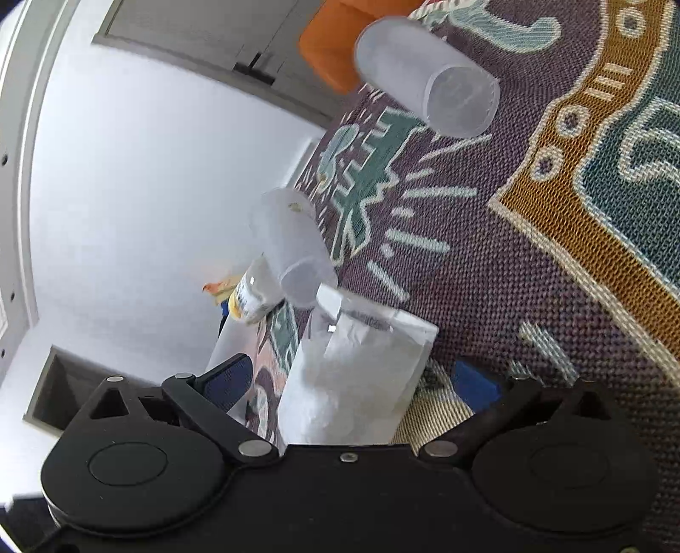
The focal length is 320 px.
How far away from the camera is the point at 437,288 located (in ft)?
0.597

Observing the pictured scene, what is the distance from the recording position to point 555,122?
0.411 ft

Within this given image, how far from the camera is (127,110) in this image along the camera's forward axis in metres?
1.258

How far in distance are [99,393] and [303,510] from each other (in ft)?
0.235

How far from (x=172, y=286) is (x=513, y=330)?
7.388ft

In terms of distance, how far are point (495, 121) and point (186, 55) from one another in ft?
5.730

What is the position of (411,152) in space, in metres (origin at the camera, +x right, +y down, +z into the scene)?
(0.054, -0.113, 0.255)

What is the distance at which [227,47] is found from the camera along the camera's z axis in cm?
120.8

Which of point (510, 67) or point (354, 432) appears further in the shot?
point (510, 67)

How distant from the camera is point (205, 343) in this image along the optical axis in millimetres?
2321

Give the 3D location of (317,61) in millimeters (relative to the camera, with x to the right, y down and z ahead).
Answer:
(-75, -526, 622)

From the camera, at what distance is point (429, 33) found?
0.188m

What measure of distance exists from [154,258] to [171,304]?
0.383 meters

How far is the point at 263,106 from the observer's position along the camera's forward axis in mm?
1459

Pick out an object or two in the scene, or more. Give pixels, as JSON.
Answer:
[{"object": "clear square cup", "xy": [296, 244]}]

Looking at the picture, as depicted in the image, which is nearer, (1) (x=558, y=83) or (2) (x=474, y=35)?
(1) (x=558, y=83)

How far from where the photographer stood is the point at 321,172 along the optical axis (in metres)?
0.462

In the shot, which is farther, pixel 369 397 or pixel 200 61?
pixel 200 61
